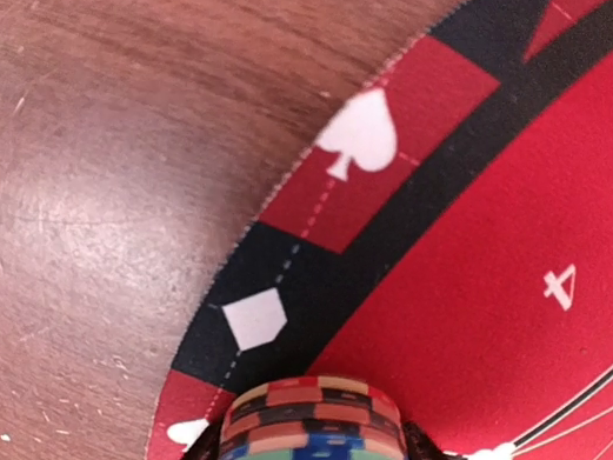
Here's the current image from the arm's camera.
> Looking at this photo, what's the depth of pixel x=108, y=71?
6.3 centimeters
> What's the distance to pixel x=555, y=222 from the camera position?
7.2 centimeters
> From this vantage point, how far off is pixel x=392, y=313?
7.9 centimeters
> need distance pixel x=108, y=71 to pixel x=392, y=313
7.2 centimeters
